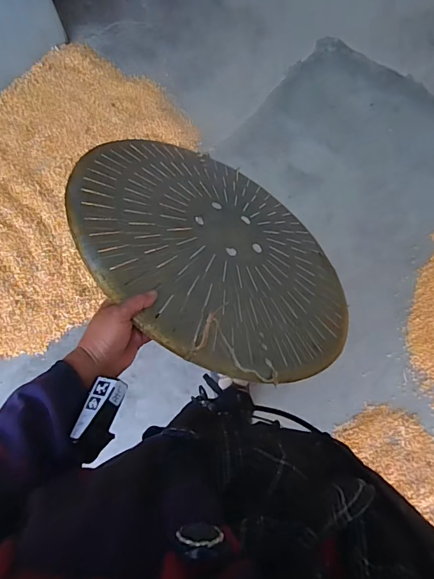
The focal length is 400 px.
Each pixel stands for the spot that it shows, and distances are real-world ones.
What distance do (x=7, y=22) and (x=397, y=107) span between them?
1563mm

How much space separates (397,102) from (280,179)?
62.2cm

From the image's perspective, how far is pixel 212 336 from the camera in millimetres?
517

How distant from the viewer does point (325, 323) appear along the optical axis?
667mm

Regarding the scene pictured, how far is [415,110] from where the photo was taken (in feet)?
5.314

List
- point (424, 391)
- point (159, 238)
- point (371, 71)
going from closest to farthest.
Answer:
1. point (159, 238)
2. point (424, 391)
3. point (371, 71)

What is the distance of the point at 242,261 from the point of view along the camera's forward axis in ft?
2.114

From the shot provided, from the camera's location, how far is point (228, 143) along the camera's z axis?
1580 millimetres

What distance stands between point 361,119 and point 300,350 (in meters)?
1.388

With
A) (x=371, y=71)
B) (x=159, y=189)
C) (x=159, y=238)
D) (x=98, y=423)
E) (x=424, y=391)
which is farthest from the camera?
(x=371, y=71)

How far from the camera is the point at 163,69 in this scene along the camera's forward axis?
163.0 cm

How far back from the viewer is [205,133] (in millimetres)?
1600

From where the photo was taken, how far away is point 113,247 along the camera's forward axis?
21.02 inches

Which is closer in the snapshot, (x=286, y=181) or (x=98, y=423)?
(x=98, y=423)

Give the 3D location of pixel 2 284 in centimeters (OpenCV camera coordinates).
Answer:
(-75.3, -1.8, 136.3)

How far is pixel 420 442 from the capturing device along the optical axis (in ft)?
4.186

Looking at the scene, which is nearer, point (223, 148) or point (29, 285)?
point (29, 285)

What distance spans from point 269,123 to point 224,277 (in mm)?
1157

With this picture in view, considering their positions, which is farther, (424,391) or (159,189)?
(424,391)

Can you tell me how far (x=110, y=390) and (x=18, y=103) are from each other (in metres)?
1.584

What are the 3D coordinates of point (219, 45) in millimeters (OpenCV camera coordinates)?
(9, -1077, 1696)

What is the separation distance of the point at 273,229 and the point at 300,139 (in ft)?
2.904

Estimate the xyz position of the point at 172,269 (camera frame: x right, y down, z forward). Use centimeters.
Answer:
(-6.3, -2.9, 55.2)
